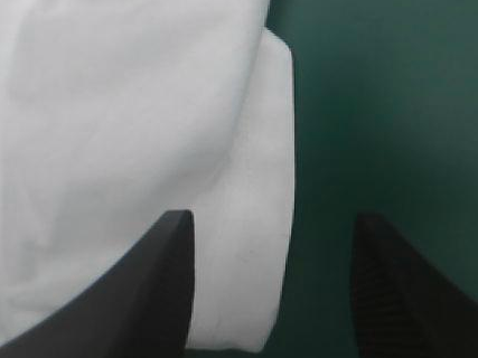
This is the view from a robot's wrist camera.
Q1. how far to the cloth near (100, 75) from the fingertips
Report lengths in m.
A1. 0.090

